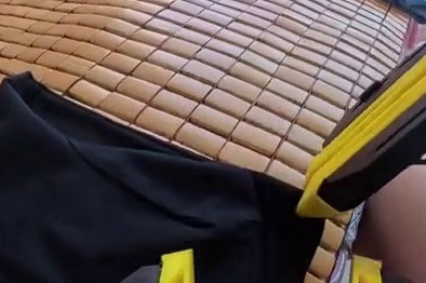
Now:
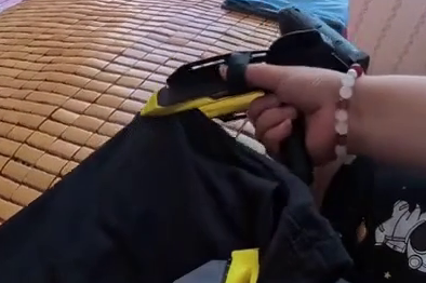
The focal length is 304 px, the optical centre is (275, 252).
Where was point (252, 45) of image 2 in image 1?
[334, 15]
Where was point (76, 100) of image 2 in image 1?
[104, 69]
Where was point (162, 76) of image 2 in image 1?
[227, 44]
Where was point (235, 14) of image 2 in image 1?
out of view
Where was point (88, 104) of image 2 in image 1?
[121, 76]
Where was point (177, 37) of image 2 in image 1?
out of view
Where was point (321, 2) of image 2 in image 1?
out of view
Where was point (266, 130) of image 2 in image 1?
moved
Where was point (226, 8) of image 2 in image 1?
out of view
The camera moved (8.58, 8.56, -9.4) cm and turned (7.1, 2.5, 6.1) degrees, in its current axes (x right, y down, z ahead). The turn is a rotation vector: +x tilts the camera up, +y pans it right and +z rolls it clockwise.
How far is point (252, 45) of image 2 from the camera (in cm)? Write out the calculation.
In image 1: (334, 15)
Lens distortion: too large to triangulate
Depth by eye ≈ 50.3 cm
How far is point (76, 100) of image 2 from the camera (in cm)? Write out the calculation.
In image 1: (104, 69)
Lens distortion: too large to triangulate
Depth by eye ≈ 35.9 cm
